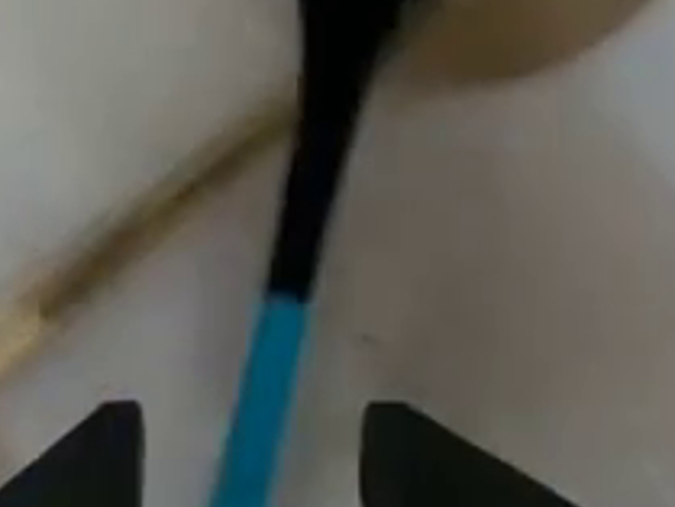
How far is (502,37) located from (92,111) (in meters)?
0.04

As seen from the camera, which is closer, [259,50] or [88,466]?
[88,466]

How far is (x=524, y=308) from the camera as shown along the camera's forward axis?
0.354 ft

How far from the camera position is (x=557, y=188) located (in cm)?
10.6

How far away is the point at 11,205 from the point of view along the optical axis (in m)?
0.11

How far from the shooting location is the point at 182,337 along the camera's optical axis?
0.366ft

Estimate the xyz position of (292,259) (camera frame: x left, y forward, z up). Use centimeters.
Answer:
(0.5, 10.5, -0.1)

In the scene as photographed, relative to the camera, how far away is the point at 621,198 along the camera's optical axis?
105 mm

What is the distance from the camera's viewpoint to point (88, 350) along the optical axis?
11.3 centimetres

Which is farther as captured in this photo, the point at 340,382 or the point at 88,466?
the point at 340,382

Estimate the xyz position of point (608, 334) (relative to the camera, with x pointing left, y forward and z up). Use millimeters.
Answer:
(-26, 108, -8)

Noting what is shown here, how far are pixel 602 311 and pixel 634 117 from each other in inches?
0.74

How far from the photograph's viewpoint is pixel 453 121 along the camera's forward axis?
10.6 centimetres

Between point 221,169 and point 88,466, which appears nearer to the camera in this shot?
point 88,466

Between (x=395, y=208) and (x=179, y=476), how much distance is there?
3.7cm

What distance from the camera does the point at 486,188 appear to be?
10.7cm
